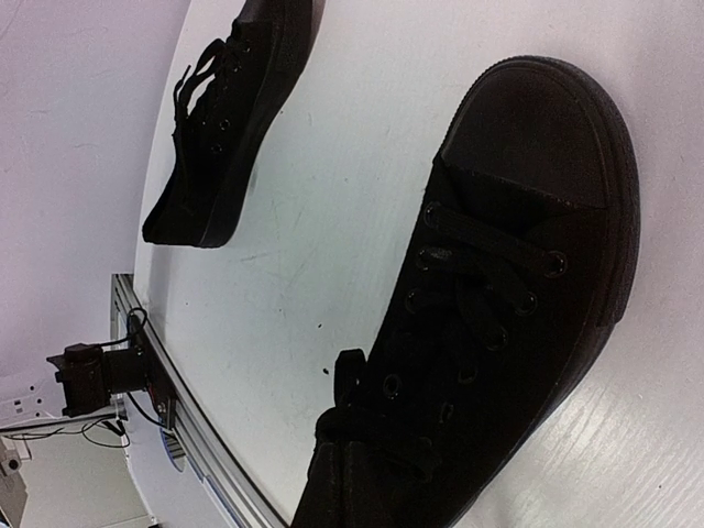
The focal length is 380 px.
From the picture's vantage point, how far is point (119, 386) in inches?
17.26

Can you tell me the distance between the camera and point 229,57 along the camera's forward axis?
0.807ft

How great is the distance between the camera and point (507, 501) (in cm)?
15.4

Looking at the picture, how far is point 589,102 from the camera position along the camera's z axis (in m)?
0.095

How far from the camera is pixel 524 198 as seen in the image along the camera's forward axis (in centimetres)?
11.1

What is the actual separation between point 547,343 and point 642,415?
63 mm

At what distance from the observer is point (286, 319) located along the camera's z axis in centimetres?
27.3

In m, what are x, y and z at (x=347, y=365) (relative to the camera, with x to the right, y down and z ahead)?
(0.001, 0.045, 0.166)

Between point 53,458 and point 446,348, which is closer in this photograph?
point 446,348

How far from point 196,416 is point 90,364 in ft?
0.505

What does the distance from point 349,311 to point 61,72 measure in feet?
1.736

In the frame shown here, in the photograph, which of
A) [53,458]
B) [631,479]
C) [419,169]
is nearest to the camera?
[631,479]

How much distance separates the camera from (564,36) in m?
0.130

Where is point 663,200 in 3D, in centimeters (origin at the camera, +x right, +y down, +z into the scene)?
(12.4, -2.5, 10.9)

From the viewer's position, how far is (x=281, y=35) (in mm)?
229

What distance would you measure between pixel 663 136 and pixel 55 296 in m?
0.749

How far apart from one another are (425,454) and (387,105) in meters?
0.179

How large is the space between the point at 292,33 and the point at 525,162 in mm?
203

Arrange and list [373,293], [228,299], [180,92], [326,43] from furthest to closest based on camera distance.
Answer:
1. [228,299]
2. [180,92]
3. [326,43]
4. [373,293]

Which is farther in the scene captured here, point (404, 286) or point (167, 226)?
point (167, 226)

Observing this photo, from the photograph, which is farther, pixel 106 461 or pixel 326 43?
pixel 106 461

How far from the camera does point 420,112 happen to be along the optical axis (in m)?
0.188

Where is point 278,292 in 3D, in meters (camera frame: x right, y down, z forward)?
(-0.048, 0.020, 0.279)
